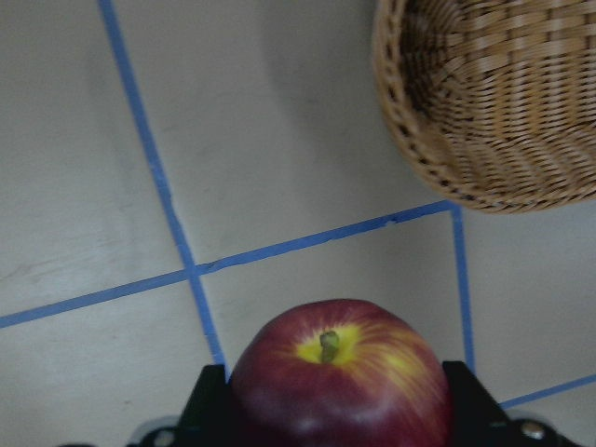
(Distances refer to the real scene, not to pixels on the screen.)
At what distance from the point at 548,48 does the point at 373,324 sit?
308 millimetres

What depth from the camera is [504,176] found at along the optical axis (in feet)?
1.07

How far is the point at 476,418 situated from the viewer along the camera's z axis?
0.12m

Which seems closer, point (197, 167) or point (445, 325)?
point (197, 167)

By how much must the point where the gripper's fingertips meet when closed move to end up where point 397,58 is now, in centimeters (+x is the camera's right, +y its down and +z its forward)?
(4.9, -16.1, 11.0)

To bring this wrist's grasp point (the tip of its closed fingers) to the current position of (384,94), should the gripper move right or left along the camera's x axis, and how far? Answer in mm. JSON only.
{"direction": "right", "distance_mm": 42}

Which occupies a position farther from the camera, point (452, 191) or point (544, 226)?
point (544, 226)

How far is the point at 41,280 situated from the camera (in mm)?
352

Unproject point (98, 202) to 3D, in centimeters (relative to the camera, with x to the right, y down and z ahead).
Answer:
(-15.8, -1.6, 33.9)

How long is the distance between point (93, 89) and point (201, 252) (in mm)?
148

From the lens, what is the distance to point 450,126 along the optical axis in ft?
1.15

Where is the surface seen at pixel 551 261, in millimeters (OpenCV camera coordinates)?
(240, 36, 412)

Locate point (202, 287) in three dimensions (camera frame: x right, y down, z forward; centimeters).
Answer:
(-8.4, 5.5, 37.3)

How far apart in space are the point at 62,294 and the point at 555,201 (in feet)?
1.30

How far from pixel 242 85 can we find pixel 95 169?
130mm

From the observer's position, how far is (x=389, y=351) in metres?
0.14

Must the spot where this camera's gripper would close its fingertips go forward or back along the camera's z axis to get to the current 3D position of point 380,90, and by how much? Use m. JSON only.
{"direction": "forward", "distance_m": 0.116}

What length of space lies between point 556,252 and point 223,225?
31.2 cm

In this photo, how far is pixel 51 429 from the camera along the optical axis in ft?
1.30

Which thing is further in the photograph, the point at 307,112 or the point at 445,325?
the point at 445,325

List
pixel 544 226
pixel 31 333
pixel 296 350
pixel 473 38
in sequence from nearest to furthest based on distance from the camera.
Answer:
pixel 296 350
pixel 473 38
pixel 31 333
pixel 544 226

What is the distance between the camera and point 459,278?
1.327 ft

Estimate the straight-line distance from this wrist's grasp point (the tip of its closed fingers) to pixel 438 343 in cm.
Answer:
29.8

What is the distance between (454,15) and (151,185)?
0.27m

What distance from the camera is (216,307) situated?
381 millimetres

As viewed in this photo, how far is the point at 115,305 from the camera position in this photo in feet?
1.21

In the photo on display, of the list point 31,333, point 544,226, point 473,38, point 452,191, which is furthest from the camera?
point 544,226
